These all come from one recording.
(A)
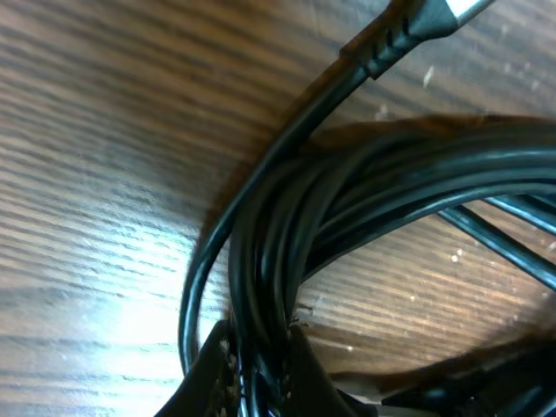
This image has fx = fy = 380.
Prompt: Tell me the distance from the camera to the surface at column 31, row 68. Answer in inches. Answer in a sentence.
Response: The surface at column 31, row 68 sits 2.7 inches from the camera.

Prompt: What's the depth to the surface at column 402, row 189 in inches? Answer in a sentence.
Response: Relative to the camera, the surface at column 402, row 189 sits at a depth of 3.2 inches.

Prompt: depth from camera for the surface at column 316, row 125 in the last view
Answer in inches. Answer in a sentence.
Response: The surface at column 316, row 125 in the last view is at a depth of 3.0 inches.

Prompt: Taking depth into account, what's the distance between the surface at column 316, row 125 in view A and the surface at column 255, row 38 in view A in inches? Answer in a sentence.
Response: A string stretched from the surface at column 316, row 125 in view A to the surface at column 255, row 38 in view A would measure 0.8 inches.

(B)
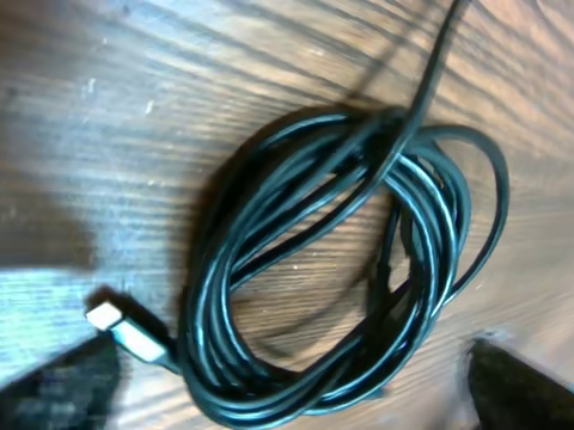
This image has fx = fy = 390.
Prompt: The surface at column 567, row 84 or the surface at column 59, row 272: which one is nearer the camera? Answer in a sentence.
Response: Of the surface at column 567, row 84 and the surface at column 59, row 272, the one in front from the camera's view is the surface at column 59, row 272.

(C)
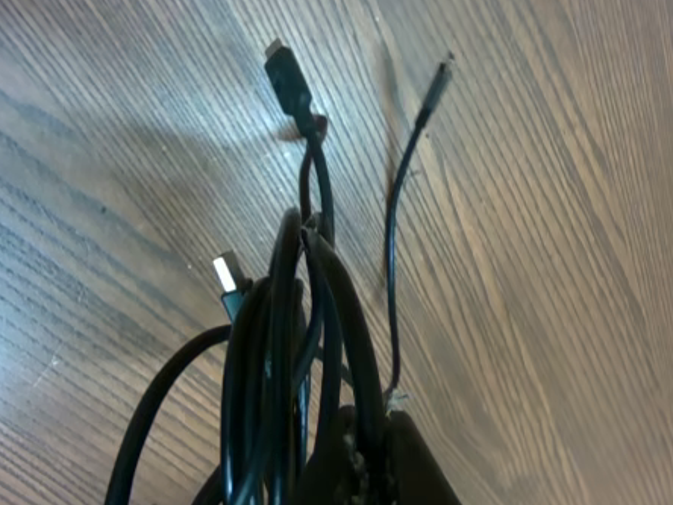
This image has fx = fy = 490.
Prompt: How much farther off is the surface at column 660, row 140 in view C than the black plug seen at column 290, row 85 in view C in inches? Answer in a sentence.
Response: How much farther the surface at column 660, row 140 in view C is than the black plug seen at column 290, row 85 in view C from the camera: 3.9 inches.

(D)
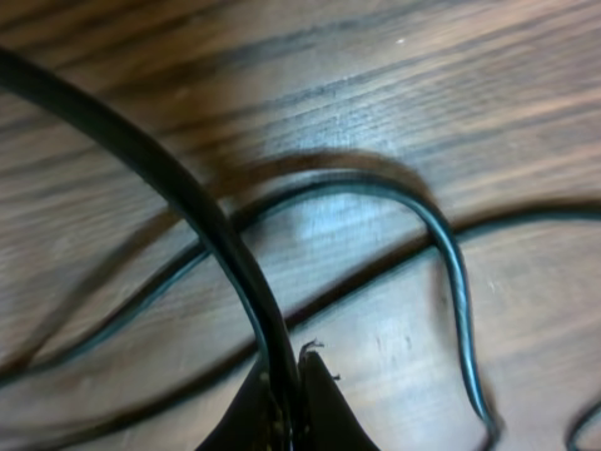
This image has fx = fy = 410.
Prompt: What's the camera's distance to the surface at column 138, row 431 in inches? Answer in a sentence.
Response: The depth at the surface at column 138, row 431 is 6.2 inches.

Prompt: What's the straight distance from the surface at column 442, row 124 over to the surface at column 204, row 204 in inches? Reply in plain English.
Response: Straight-line distance, the surface at column 442, row 124 to the surface at column 204, row 204: 2.1 inches.

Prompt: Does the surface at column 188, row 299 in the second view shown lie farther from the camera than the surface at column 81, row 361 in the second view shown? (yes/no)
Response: Yes.

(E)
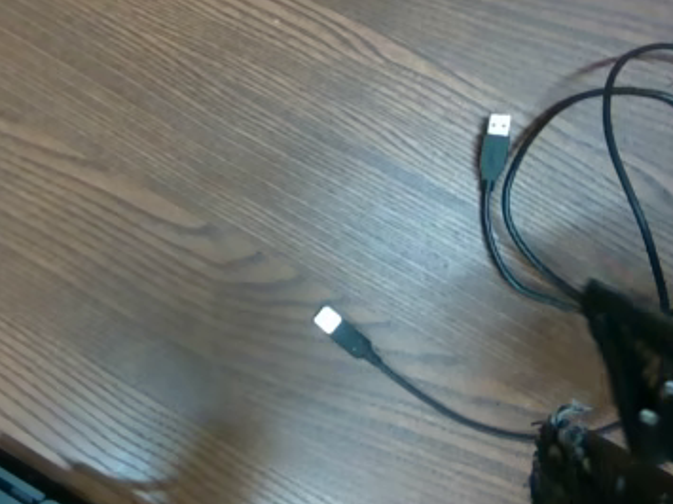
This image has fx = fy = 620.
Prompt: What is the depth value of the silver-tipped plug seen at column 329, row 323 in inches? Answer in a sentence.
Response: The camera sees the silver-tipped plug seen at column 329, row 323 at a depth of 16.0 inches.

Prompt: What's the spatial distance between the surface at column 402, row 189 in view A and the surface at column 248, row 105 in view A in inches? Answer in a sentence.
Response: The real-world distance between the surface at column 402, row 189 in view A and the surface at column 248, row 105 in view A is approximately 1.4 inches.

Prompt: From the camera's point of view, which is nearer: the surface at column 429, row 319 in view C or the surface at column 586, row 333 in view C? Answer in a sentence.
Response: In the comparison between the surface at column 429, row 319 in view C and the surface at column 586, row 333 in view C, the closer to the camera is the surface at column 429, row 319 in view C.

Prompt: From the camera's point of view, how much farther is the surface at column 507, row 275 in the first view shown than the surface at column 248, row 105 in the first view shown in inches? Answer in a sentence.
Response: The depth of the surface at column 507, row 275 in the first view shown minus the depth of the surface at column 248, row 105 in the first view shown comes out to 1.1 inches.

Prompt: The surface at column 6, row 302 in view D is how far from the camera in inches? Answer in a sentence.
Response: The camera is separated from the surface at column 6, row 302 in view D by 4.1 inches.

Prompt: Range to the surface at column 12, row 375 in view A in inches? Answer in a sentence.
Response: The camera is separated from the surface at column 12, row 375 in view A by 4.5 inches.

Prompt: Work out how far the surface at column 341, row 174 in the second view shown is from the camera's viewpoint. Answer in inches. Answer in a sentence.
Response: Along the camera's viewing axis, the surface at column 341, row 174 in the second view shown is 4.5 inches out.

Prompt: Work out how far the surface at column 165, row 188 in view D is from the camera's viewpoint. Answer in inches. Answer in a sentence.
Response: The picture puts the surface at column 165, row 188 in view D at a depth of 3.2 inches.

